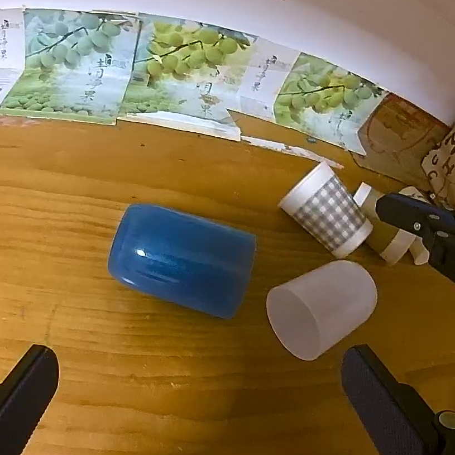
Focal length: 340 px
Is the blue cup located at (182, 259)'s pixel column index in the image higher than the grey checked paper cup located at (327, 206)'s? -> no
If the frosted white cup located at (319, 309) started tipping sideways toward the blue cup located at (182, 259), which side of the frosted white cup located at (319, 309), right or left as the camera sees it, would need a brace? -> left
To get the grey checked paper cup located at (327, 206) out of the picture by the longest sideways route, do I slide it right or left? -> left
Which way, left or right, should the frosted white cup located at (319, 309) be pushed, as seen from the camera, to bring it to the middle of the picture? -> left
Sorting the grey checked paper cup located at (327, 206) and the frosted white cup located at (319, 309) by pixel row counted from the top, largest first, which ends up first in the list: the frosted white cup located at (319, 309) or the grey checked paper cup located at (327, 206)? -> the frosted white cup
